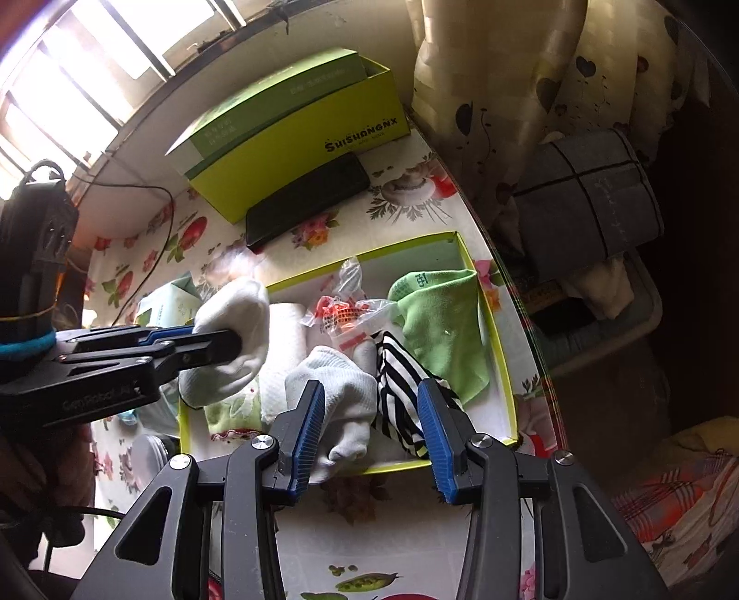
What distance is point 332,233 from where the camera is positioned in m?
0.28

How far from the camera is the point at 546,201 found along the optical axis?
378 mm

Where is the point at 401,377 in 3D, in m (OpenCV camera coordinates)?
(0.020, 0.038, 0.167)

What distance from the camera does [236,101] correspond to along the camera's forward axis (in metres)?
0.23

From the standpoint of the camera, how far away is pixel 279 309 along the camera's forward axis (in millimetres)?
232

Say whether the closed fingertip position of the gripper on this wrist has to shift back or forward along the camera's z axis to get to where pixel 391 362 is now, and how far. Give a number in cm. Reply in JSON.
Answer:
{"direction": "forward", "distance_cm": 4.2}

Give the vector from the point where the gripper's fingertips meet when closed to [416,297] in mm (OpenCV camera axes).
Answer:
(29, -47, 52)

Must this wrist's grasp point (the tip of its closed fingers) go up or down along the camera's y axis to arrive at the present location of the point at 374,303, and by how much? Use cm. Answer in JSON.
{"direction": "up", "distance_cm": 4.4}

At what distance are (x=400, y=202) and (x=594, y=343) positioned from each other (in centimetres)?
46.0

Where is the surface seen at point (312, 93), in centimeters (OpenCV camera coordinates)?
(-6.1, -23.6, 23.4)

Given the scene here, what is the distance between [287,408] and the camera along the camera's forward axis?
19.2 cm

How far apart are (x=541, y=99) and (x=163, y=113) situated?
0.55 meters

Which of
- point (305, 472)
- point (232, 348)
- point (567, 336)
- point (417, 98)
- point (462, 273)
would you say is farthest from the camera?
point (567, 336)

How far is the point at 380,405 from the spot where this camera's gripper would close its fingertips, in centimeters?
5.3

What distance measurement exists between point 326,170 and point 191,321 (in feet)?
0.77

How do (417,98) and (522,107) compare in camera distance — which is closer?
(522,107)

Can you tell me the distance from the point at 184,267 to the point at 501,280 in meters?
0.42

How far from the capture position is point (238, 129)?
0.24 meters

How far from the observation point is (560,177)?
36.4 cm

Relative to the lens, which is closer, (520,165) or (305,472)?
(305,472)

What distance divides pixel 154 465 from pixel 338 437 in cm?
20.0

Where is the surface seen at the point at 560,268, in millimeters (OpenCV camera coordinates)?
(323, -75, 396)

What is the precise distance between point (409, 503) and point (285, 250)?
0.27m

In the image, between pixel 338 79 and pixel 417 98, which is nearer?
pixel 338 79

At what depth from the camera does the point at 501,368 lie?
0.16m

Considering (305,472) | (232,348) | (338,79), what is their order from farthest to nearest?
1. (338,79)
2. (232,348)
3. (305,472)

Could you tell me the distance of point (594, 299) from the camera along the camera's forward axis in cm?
39.1
